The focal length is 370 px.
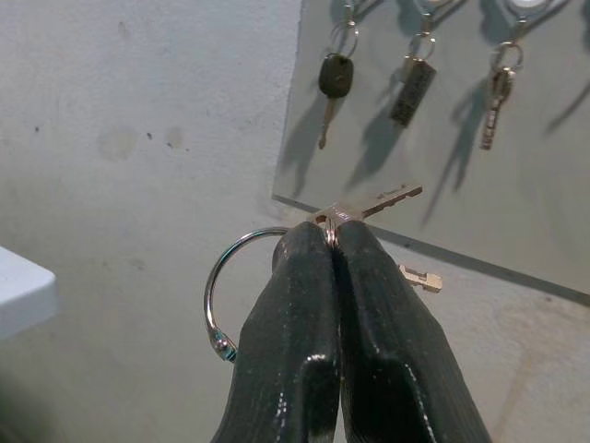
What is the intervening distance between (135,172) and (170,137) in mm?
85

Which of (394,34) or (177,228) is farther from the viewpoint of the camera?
(177,228)

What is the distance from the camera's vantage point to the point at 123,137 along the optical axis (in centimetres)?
50.1

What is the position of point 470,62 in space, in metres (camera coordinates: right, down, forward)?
(0.133, -0.114, 0.279)

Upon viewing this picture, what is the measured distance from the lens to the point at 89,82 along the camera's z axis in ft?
1.672

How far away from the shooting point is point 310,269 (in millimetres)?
73

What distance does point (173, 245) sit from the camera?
50.1 cm

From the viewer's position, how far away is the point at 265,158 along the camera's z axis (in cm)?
39.6

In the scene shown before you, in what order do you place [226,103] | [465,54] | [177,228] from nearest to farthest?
1. [465,54]
2. [226,103]
3. [177,228]

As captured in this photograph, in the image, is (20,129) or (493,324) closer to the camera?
(493,324)

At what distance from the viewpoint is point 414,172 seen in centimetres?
31.9

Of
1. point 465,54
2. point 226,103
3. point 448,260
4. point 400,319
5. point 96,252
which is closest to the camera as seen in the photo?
point 400,319

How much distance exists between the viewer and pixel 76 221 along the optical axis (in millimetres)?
599

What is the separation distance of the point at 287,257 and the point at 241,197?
35.2 centimetres

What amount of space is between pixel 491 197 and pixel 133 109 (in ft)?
1.381

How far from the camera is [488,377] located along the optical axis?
1.106 feet

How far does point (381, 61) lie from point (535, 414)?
0.329m

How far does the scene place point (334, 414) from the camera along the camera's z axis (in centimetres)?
6.1

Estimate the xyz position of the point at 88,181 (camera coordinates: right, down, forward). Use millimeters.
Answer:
(-301, -52, 562)

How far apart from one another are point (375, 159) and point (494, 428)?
0.886 ft

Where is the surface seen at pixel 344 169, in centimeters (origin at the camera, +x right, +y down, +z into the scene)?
(4.9, -4.4, 35.0)

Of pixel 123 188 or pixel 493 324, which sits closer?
pixel 493 324

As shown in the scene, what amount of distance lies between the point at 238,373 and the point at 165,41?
17.83 inches
